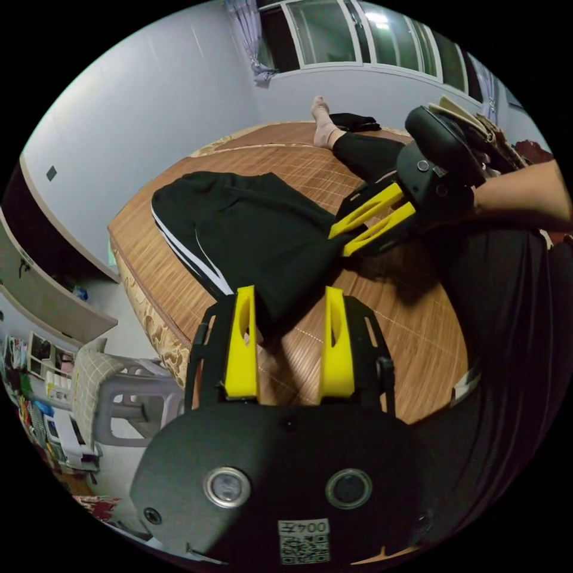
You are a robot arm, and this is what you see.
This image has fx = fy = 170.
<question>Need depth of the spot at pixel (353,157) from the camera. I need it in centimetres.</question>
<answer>44.3 cm</answer>
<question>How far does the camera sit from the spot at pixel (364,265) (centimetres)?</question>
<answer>29.3 cm</answer>
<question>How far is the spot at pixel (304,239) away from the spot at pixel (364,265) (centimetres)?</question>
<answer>12.3 cm</answer>
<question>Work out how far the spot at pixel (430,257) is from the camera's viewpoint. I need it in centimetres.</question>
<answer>28.2 cm</answer>
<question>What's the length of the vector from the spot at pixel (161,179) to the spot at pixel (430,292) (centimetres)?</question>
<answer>169.5 cm</answer>
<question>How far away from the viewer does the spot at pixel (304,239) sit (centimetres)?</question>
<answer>31.3 cm</answer>
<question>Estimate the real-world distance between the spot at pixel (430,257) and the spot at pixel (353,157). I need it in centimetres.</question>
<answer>42.6 cm</answer>
